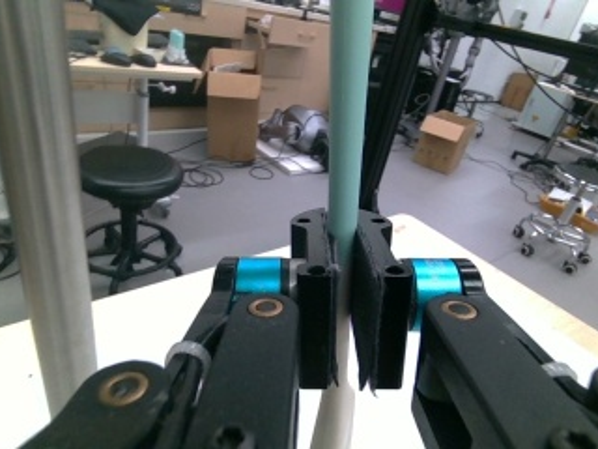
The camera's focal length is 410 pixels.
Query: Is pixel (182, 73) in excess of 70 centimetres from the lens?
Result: yes
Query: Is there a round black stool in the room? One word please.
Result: Yes
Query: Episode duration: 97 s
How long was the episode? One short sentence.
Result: The episode lasted 97 s.
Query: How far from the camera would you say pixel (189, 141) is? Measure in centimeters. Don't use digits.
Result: two hundred sixty-one centimetres
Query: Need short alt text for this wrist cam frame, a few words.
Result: Robot gripper holding a rod in a cluttered lab
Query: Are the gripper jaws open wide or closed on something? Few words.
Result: Closed on a rod
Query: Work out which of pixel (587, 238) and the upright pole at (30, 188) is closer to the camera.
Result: the upright pole at (30, 188)
